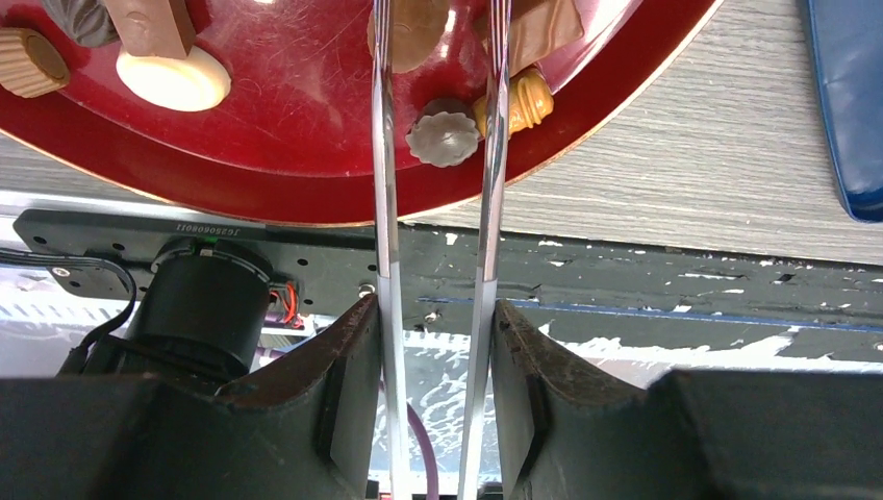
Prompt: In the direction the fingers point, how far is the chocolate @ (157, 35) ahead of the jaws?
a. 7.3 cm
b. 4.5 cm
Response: a.

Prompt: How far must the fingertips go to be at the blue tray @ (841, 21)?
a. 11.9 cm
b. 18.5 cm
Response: b.

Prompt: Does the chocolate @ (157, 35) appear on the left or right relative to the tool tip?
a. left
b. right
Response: a.

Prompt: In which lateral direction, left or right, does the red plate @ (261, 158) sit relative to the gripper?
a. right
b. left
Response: b.

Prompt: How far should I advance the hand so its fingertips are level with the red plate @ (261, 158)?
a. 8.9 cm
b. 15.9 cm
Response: a.

